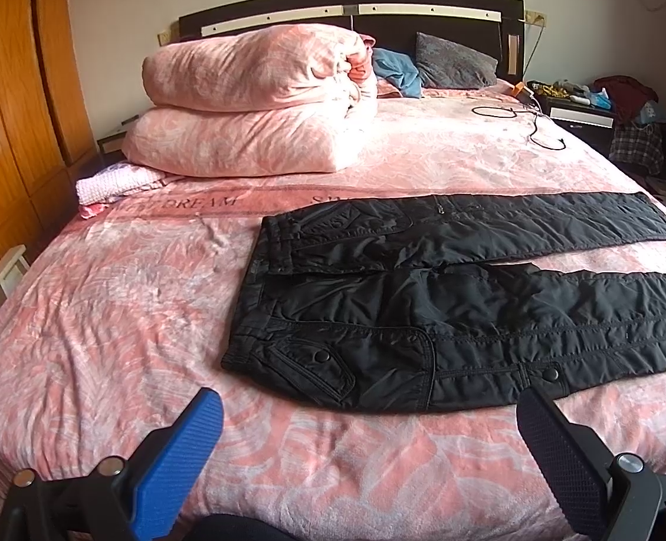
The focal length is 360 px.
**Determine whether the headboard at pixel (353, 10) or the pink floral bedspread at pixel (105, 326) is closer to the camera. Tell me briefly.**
Looks like the pink floral bedspread.

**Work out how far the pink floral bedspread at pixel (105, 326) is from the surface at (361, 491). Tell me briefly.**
It's about 47.7 cm.

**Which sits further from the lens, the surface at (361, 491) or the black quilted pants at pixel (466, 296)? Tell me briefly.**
Looks like the black quilted pants at pixel (466, 296).

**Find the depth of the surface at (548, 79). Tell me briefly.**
That's 174.7 cm.

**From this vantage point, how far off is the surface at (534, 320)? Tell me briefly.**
About 41.3 cm.

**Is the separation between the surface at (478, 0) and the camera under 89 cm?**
no

